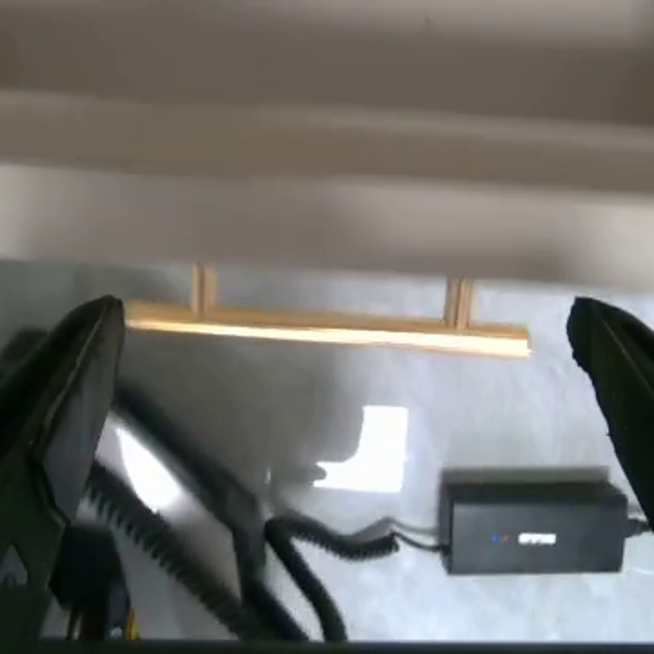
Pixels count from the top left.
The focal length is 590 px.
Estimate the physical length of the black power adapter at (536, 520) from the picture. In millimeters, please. Roughly 226 millimeters
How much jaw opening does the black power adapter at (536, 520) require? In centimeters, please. Roughly 10.8 centimeters
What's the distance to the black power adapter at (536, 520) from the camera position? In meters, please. Roughly 0.705 meters
